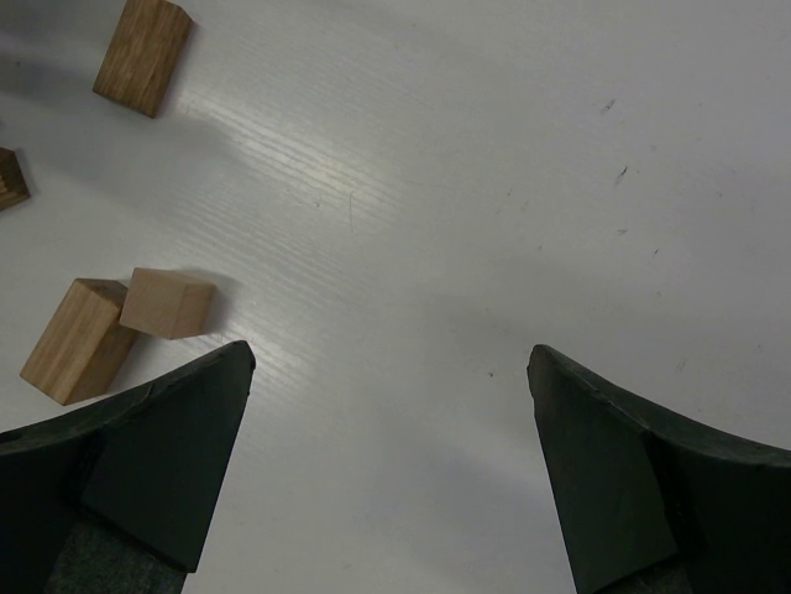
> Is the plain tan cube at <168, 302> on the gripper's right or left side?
Left.
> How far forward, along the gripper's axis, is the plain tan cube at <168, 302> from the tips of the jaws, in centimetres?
6.8 cm.
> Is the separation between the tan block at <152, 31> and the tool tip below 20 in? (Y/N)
Y.
